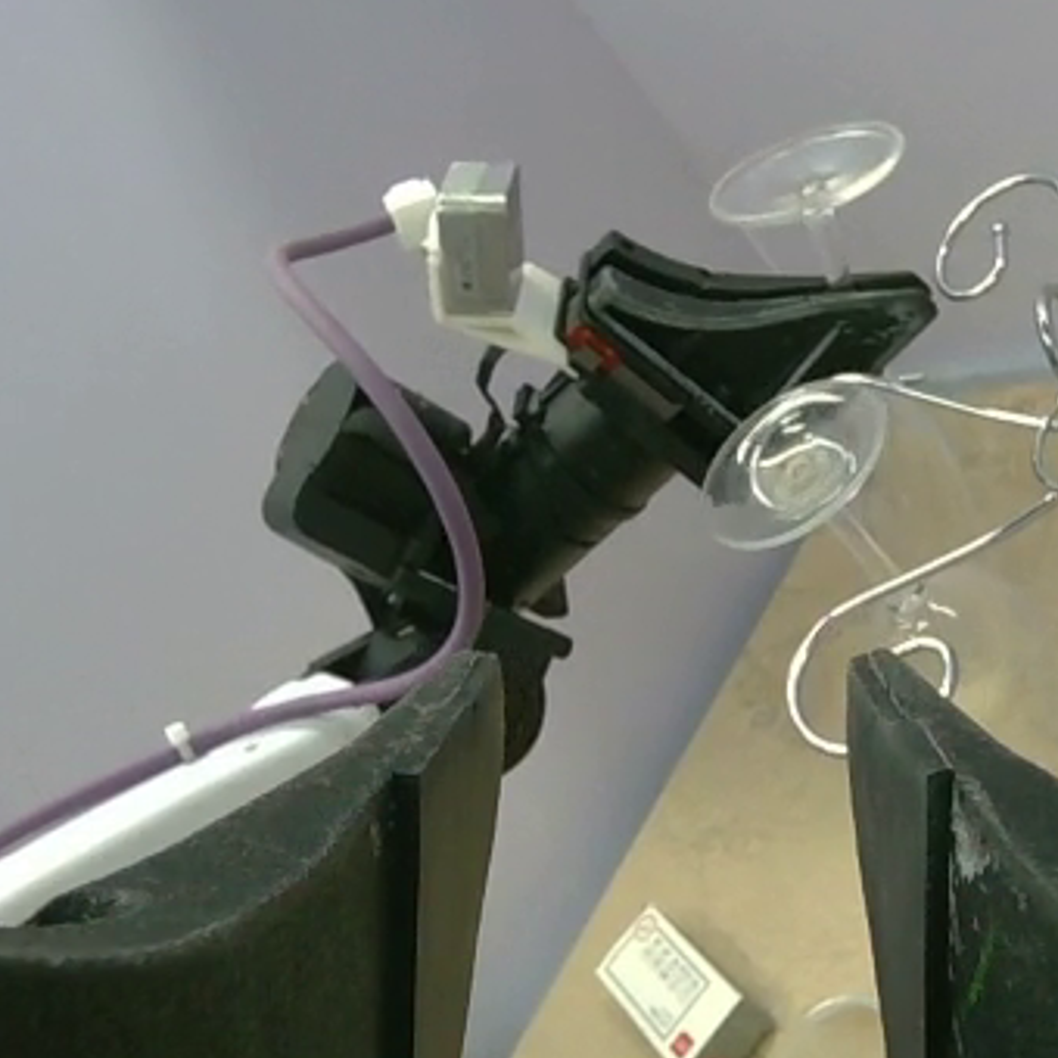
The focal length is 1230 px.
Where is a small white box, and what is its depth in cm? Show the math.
Position in the image: (679, 1000)
Edge pixels: (647, 1037), (714, 968)
Apparent span = sqrt((714 - 647)^2 + (1037 - 968)^2) = 96 px
Real span: about 5.6 cm
Distance = focal length * real span / apparent span = 1230 * 5.6 / 96 = 71.8 cm
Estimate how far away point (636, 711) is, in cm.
93.6
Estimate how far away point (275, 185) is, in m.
0.771
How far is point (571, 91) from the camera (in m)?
0.907
